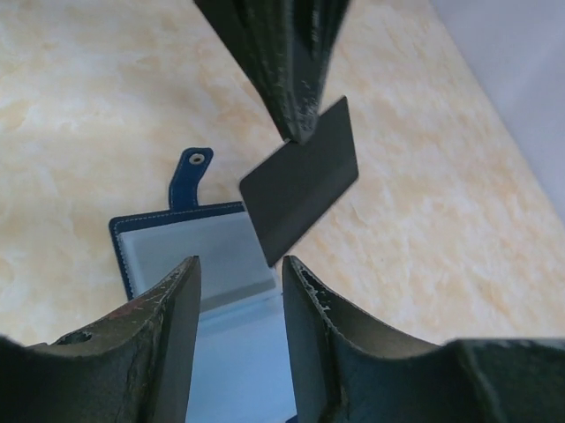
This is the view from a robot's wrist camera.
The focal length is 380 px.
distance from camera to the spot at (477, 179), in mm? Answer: Somewhere near 499 millimetres.
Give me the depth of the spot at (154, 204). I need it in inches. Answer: The spot at (154, 204) sits about 9.9 inches away.
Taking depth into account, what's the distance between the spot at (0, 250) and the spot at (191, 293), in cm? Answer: Close to 14.3 centimetres.
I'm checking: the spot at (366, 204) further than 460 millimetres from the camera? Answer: no
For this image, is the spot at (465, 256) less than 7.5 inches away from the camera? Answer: no
